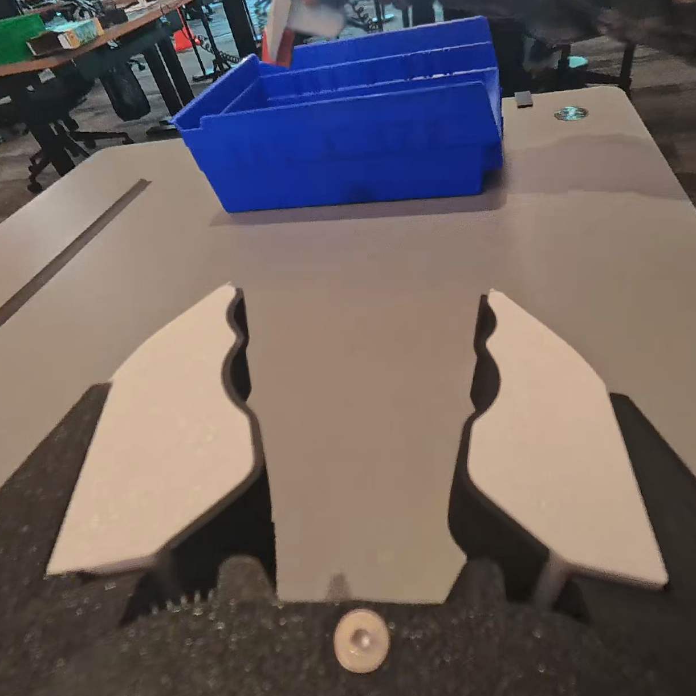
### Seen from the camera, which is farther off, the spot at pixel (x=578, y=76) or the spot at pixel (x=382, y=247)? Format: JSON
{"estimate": "spot at pixel (x=578, y=76)"}

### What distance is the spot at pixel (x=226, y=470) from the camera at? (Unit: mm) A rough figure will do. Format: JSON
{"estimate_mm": 74}

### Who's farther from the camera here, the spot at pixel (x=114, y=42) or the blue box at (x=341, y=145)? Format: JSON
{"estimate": "spot at pixel (x=114, y=42)"}

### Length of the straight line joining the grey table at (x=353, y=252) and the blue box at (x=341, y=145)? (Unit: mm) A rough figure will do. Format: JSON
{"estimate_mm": 97}

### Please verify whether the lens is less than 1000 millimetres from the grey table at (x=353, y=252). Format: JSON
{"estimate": true}

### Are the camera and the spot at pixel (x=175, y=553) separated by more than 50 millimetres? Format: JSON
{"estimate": true}

